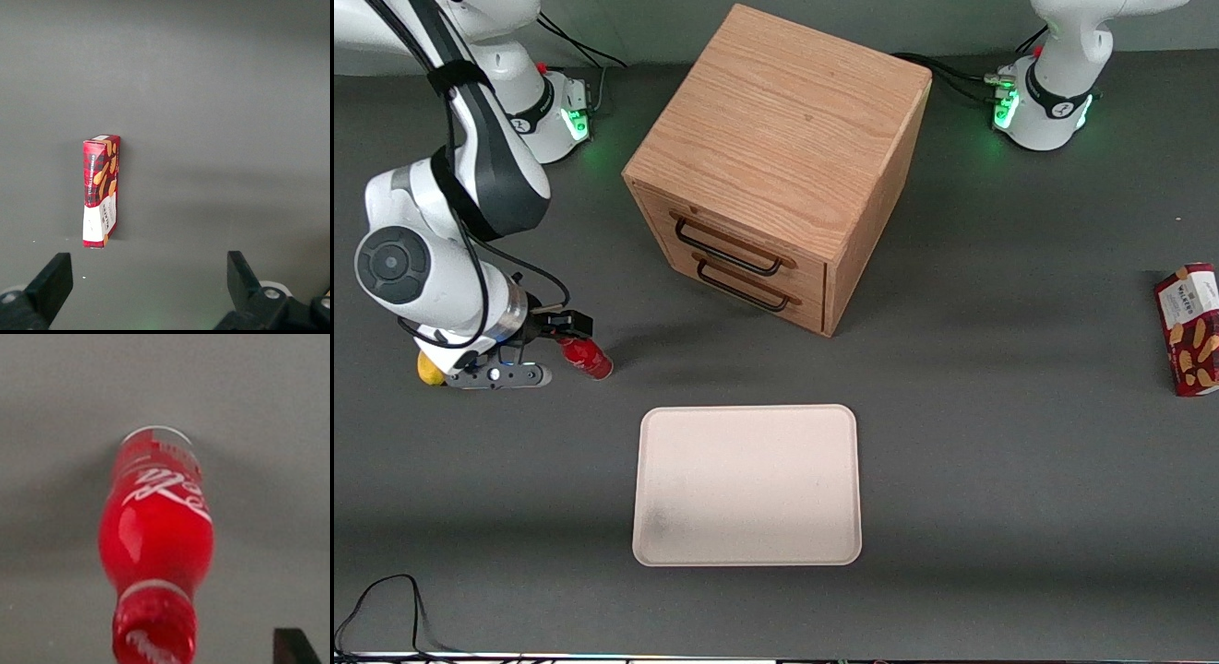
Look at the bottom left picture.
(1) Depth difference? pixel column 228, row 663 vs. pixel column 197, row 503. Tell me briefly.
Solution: 0.158 m more distance.
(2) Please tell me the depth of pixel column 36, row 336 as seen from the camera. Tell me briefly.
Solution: Close to 0.322 m.
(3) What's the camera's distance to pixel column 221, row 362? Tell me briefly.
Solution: The depth is 0.332 m.
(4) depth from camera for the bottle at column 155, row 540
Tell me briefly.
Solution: 0.228 m.
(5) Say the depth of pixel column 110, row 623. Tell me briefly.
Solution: Close to 0.397 m.
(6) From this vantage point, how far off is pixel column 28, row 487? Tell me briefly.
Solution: It's 0.357 m away.
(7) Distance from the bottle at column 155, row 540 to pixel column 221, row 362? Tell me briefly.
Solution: I get 0.147 m.
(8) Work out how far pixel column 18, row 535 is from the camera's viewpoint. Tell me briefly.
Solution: Looks like 0.370 m.
